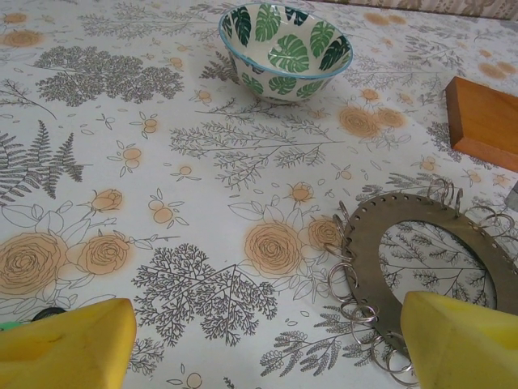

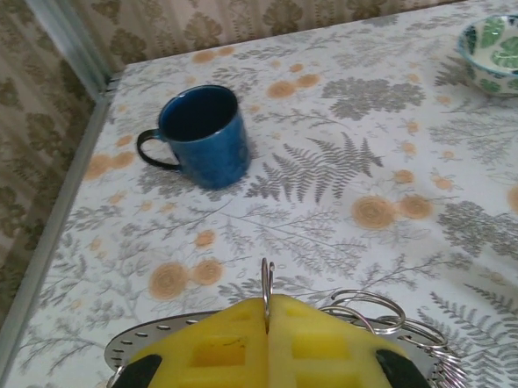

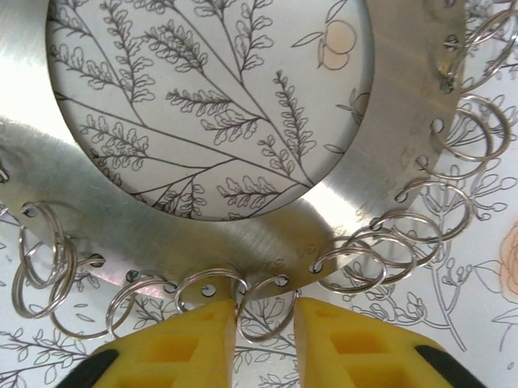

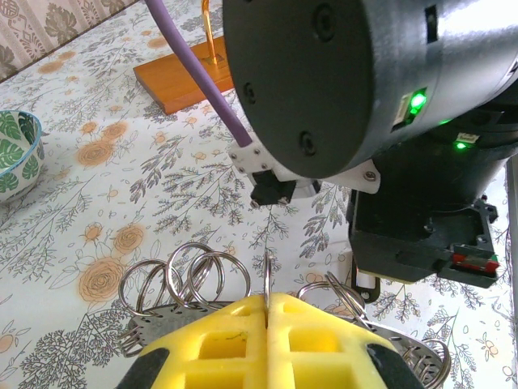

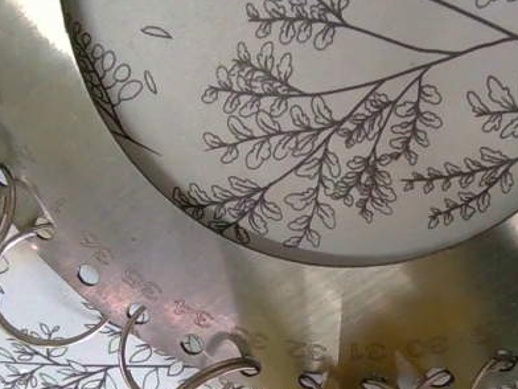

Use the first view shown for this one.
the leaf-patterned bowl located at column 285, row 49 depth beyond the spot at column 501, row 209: 2 inches
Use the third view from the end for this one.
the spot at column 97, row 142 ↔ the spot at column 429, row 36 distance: 4 inches
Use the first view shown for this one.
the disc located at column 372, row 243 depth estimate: 9 inches
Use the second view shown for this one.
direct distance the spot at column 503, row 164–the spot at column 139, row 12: 23 inches
